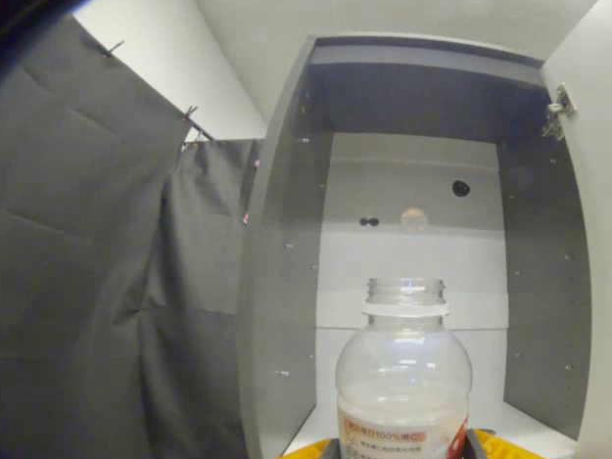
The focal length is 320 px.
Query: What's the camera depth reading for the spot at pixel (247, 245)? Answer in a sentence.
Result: Its depth is about 11.7 in.
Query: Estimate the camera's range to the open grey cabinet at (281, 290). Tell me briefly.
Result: Around 14.3 in.
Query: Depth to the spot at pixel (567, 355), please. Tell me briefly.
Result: 10.2 in, roughly.
